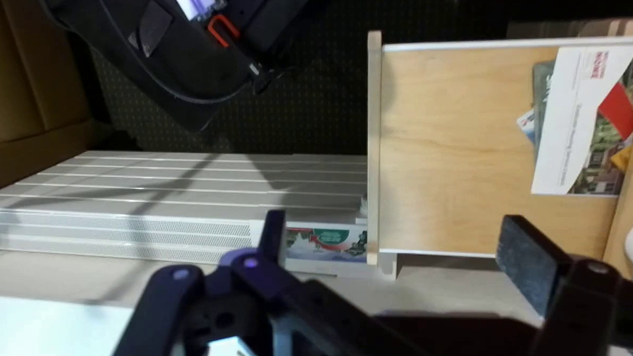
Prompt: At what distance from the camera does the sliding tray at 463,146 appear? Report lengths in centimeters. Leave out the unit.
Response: 60.7

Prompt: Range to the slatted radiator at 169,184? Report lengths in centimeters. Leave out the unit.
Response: 104.7

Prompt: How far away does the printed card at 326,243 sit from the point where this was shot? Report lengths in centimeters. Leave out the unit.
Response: 86.2

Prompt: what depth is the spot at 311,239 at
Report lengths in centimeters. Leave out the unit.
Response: 86.7

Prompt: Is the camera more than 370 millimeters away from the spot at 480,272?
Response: Yes.

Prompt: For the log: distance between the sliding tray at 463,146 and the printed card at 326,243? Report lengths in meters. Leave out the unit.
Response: 0.380

